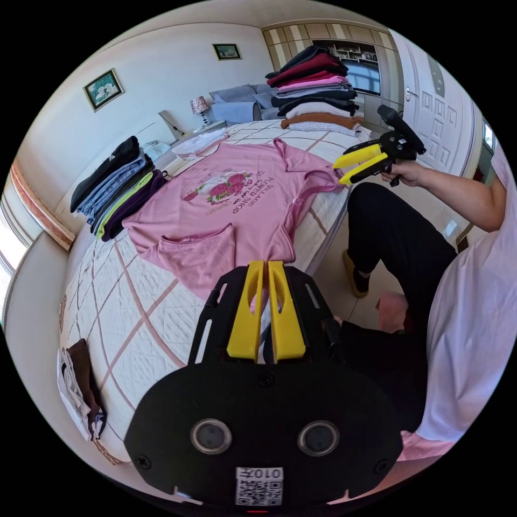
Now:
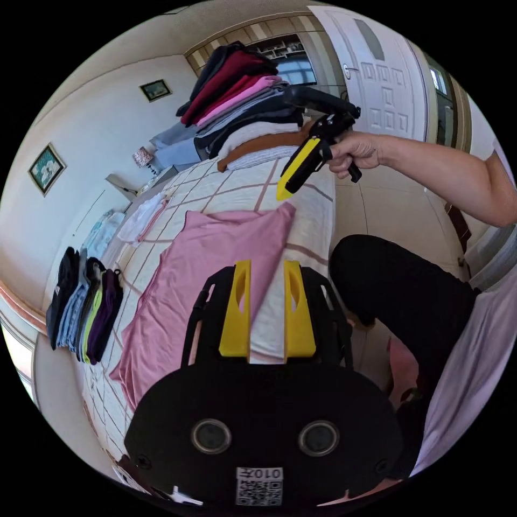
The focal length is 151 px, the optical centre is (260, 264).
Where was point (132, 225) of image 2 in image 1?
[190, 145]
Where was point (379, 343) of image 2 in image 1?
[368, 314]
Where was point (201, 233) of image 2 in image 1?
[265, 151]
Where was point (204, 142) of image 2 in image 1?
[279, 102]
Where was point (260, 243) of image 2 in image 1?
[311, 160]
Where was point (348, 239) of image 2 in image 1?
[367, 185]
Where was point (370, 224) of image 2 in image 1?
hidden
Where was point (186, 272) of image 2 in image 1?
[250, 165]
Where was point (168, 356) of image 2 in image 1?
[219, 203]
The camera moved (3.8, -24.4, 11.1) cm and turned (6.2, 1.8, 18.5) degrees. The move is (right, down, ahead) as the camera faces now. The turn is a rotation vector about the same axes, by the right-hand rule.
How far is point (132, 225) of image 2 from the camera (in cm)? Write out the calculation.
Match in image 1: (190, 145)
Lens distortion: too large to triangulate
Estimated depth ≈ 58.1 cm
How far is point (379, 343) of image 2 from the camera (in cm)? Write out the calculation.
Match in image 1: (368, 314)
Lens distortion: too large to triangulate
Estimated depth ≈ 54.1 cm
